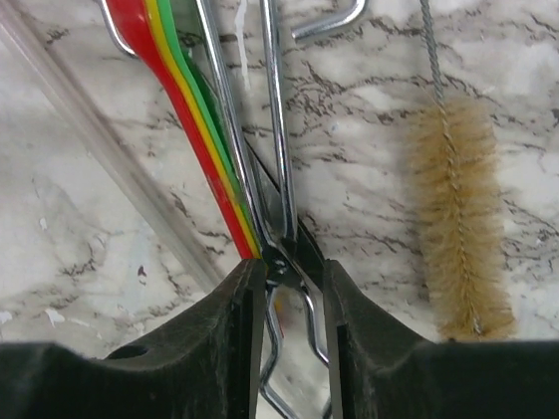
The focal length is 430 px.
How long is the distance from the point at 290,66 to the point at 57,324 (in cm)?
14.3

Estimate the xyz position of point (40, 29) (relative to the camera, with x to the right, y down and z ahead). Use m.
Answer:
(-0.072, -0.054, 0.134)

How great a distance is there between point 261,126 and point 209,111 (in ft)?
0.056

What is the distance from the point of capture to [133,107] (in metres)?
0.142

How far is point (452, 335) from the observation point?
0.497 ft

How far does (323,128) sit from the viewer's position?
138 mm

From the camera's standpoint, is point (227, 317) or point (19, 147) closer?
point (227, 317)

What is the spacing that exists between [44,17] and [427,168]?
125 mm

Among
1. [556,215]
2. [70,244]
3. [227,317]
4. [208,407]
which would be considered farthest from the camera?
[70,244]

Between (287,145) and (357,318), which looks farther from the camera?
(287,145)

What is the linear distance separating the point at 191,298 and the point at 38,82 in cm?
9.1

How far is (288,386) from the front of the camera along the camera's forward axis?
18.7 cm

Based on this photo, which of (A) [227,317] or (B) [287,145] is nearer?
(A) [227,317]

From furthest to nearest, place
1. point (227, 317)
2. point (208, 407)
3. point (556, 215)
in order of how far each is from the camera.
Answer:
point (556, 215)
point (227, 317)
point (208, 407)

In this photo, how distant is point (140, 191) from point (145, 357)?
9.5cm

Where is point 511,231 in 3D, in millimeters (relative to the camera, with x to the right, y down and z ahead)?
(82, 8, 147)

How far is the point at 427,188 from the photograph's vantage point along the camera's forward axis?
0.139m

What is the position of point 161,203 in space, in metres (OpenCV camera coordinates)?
(-0.041, -0.002, 0.155)

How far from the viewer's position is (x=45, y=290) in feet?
0.580

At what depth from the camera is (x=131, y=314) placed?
17.9cm

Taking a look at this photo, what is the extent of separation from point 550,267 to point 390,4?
0.360 ft

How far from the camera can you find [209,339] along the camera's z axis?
80 mm

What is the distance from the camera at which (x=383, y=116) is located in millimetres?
135
